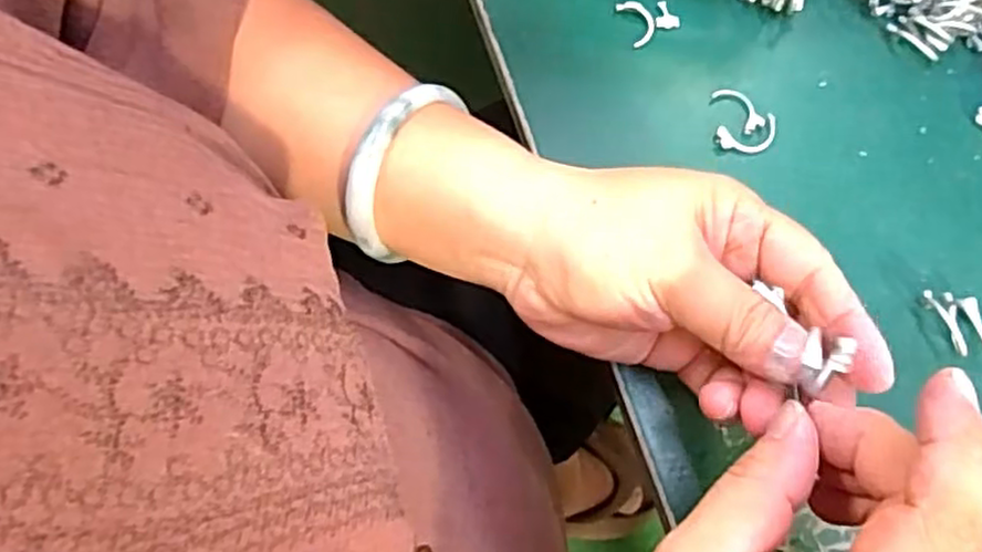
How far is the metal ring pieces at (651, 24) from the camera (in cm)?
35.2
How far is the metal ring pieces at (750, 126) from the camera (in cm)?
33.2
